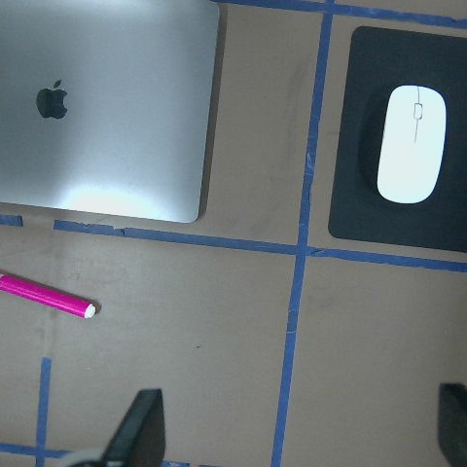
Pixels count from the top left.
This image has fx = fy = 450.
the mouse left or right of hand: right
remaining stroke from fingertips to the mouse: 28.2 cm
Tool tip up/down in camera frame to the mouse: up
